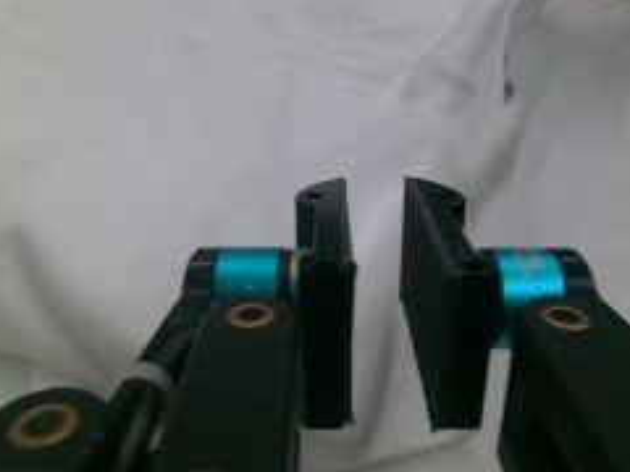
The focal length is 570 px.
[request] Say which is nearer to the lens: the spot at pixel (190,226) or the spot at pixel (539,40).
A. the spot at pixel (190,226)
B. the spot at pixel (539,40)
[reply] A
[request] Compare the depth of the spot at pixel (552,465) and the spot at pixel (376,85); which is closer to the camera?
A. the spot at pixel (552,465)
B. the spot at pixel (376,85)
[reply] A
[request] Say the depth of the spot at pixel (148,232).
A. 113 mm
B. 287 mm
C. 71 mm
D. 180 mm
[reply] D
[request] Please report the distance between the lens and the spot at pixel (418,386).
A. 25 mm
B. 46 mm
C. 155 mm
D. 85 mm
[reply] C
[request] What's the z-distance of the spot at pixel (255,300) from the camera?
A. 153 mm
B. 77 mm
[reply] B
